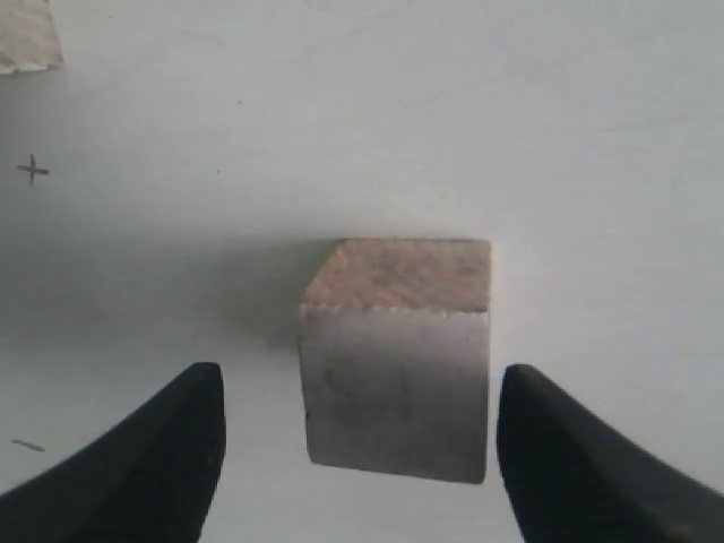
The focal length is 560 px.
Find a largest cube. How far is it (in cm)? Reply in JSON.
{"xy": [396, 317], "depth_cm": 10.9}
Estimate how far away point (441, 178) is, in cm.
13.6
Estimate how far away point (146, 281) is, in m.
0.167
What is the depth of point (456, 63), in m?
0.127
